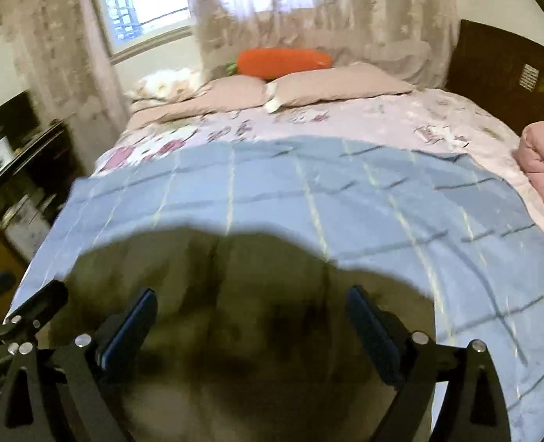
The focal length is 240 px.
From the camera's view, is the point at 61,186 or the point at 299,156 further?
the point at 61,186

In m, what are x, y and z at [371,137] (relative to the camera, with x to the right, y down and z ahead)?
(0.290, -0.238, 0.619)

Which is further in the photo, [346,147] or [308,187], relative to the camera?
[346,147]

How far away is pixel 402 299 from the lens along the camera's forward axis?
0.764 ft

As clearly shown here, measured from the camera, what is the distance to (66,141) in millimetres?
1162

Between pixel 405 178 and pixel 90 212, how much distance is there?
2.636ft

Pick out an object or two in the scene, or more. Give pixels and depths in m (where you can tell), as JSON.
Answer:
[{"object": "sheet", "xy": [334, 202], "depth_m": 0.443}, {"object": "dark wooden panel", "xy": [498, 69]}, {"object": "orange carrot plush", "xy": [283, 61], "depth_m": 1.001}, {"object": "folded pink blanket", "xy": [541, 159]}]

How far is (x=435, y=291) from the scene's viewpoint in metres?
0.286

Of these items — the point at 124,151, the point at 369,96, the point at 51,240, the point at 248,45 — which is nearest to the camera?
the point at 51,240

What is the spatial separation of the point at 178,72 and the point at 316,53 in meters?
0.710

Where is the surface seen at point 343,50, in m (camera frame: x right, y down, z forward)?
(0.418, -0.944, 1.049)

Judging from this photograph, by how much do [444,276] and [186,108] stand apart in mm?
1036

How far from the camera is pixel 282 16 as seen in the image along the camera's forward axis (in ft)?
2.996

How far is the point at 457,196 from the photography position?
40.3 cm

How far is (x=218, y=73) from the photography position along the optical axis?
1064 mm

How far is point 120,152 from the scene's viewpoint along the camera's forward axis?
793 mm

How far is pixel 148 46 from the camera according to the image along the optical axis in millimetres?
975

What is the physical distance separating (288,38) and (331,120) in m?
0.705
